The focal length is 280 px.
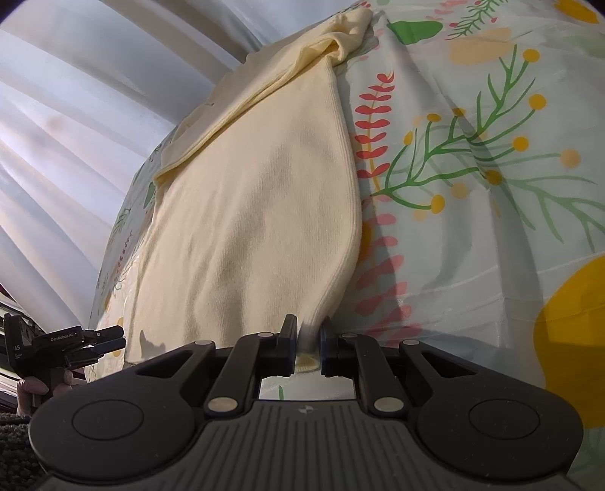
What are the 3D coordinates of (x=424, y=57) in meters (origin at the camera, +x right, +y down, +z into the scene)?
(0.106, -0.179, 0.191)

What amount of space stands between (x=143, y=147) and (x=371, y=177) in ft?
2.697

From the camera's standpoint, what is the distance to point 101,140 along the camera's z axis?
2.120ft

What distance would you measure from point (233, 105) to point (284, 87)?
10.9 centimetres

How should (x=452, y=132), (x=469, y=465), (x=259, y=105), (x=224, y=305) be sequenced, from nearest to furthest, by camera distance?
1. (x=469, y=465)
2. (x=452, y=132)
3. (x=224, y=305)
4. (x=259, y=105)

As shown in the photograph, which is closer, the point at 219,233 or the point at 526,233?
the point at 526,233

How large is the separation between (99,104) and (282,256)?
769 millimetres

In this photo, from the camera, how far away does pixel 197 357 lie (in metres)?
0.076

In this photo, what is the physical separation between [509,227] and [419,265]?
0.176 ft

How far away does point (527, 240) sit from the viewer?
0.106 metres

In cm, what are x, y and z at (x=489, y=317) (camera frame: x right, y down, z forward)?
(8.1, 2.7, 10.3)

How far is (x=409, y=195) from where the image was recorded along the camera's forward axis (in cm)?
16.2

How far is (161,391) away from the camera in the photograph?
5.6 cm

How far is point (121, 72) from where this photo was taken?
464mm

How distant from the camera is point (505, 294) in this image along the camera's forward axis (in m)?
0.099

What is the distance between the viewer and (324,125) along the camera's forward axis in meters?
0.232

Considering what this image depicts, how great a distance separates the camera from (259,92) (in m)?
0.340

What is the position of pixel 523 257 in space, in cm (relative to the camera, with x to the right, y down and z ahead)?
(10.2, 0.1, 10.3)

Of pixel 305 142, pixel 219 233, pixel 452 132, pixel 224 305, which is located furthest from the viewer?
pixel 219 233

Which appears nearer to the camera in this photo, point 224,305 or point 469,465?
point 469,465

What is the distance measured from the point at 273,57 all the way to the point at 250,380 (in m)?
0.487

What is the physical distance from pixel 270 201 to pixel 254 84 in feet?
0.847

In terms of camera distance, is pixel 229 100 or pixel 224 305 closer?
pixel 224 305
